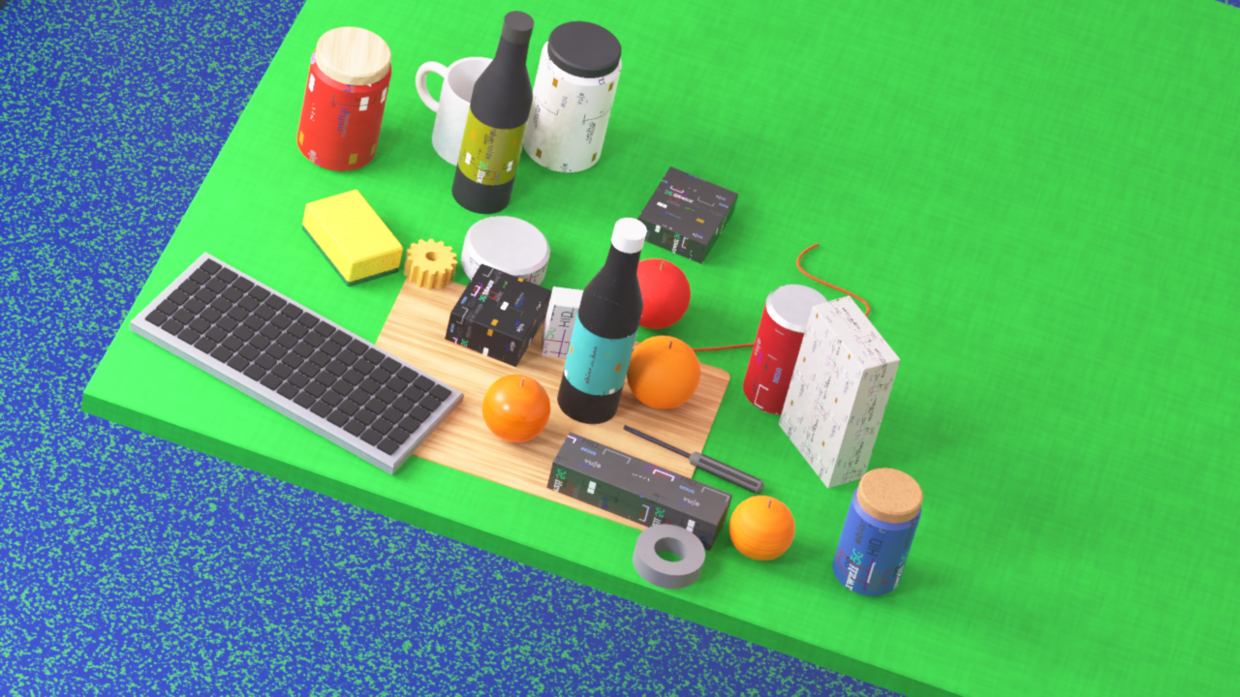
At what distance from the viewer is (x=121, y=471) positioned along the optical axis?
19.105 ft

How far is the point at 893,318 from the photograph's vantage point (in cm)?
505.6

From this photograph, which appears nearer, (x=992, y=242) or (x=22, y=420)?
(x=992, y=242)

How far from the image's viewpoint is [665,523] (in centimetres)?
476.5

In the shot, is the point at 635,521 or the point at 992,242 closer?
the point at 635,521

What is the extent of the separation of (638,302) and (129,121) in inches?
64.16

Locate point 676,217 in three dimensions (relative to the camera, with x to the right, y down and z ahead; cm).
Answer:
(5.7, -13.2, 506.5)

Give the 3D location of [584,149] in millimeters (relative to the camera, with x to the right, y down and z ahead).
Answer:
(-36, -202, 5102)

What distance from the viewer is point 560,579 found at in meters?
5.83

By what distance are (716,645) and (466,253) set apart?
0.97 meters

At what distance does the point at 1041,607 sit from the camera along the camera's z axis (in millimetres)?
4798

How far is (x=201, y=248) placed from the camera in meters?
4.95

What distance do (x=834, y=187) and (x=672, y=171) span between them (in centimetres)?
18.2

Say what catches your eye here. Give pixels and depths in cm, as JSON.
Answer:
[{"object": "box", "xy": [637, 489], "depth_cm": 475.8}]

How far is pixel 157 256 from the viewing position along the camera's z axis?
6096 mm

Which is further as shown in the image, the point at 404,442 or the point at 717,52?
the point at 717,52

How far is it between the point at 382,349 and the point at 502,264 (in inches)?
6.61

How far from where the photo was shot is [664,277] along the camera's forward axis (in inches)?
194.57
